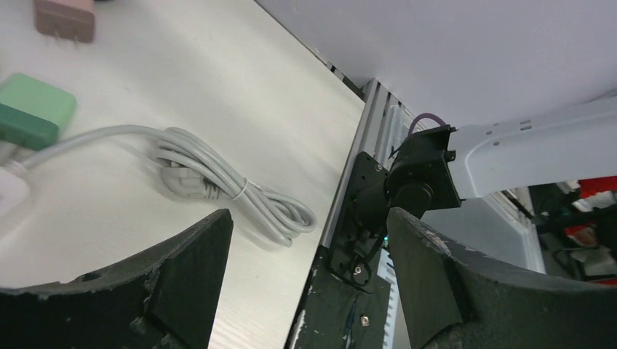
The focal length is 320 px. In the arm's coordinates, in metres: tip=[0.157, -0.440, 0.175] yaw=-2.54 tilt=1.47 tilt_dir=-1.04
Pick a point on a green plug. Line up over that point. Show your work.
Green plug: pixel (37, 105)
Going straight down, the gripper lands at: (196, 284)
Offset right in the image ≈ -0.145 m
Offset up in the image ≈ 0.098 m
Image right, in the arm's axes = (cos(yaw), sin(yaw)) = (cos(-2.54), sin(-2.54)) = (-0.824, -0.566)
Image up, in the arm's axes = (-sin(yaw), cos(yaw)) = (0.566, -0.824)
Move = offset right × image right + offset up × image up = -0.145 × (-0.824, -0.566) + 0.098 × (0.566, -0.824) = (0.175, 0.001) m
Target = tip + move = (0.157, -0.440) + (0.175, 0.001) = (0.332, -0.439) m
Length of the move = √(0.175² + 0.001²) = 0.175 m
Lined up before the move (within 0.02 m)? 0.175 ≥ 0.02, so no
